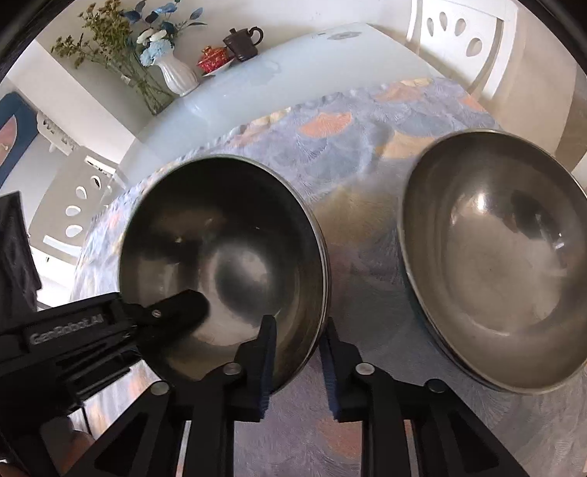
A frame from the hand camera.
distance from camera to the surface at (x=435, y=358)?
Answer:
100 millimetres
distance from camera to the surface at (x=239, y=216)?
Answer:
141 millimetres
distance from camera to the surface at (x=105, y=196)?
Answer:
472 millimetres
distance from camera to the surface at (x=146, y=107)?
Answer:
631 millimetres
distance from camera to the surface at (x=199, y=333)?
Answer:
131 millimetres
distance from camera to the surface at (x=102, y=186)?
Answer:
562 millimetres
